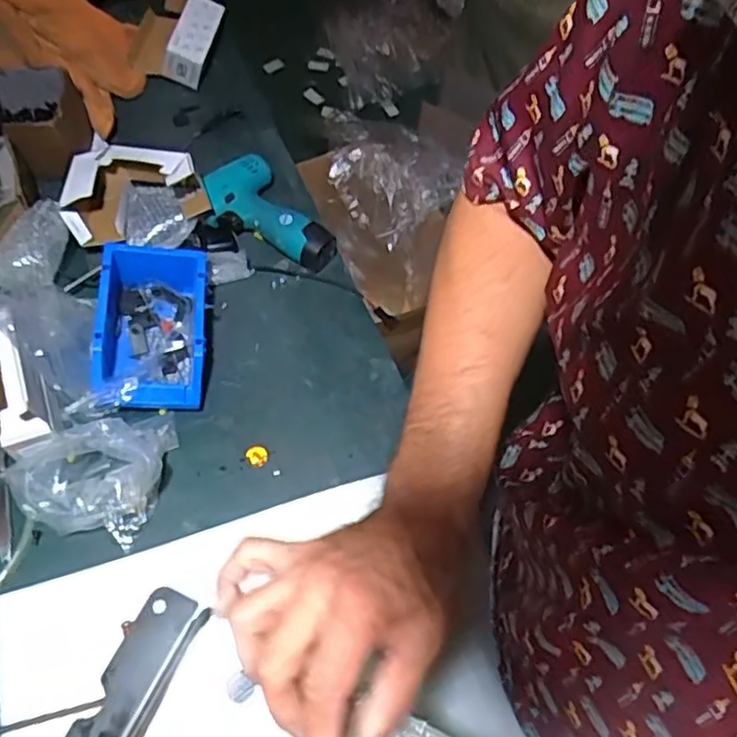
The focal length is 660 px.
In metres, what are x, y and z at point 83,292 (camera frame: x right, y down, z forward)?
(-0.355, -0.094, 0.816)

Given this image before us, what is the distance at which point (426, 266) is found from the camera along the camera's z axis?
4.920 ft

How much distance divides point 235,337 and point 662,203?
626 millimetres

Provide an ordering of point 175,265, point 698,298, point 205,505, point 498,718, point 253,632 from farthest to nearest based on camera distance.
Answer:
point 175,265, point 205,505, point 498,718, point 253,632, point 698,298

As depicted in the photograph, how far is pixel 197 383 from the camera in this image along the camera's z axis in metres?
0.74

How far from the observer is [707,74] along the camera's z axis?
238mm

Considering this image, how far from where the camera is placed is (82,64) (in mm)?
930

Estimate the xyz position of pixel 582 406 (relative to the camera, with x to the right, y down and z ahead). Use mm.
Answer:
(96, 17, 293)

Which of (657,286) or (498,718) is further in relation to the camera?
(498,718)

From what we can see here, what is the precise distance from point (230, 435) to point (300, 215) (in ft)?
0.96

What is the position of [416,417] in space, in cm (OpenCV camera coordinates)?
(3.0, 3.0, 40.4)

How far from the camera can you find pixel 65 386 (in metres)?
0.69

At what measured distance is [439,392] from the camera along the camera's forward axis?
1.324 ft

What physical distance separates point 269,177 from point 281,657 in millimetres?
707

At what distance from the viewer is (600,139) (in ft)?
0.99

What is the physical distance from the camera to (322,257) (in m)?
0.84

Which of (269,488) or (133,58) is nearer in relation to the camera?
(269,488)

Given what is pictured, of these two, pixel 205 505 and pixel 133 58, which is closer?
pixel 205 505

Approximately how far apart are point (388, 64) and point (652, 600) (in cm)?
205.9

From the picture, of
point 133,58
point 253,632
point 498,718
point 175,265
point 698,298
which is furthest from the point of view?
point 133,58

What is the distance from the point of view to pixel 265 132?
0.96 m

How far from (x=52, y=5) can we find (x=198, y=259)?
457mm

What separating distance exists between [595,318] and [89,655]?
58.2 cm
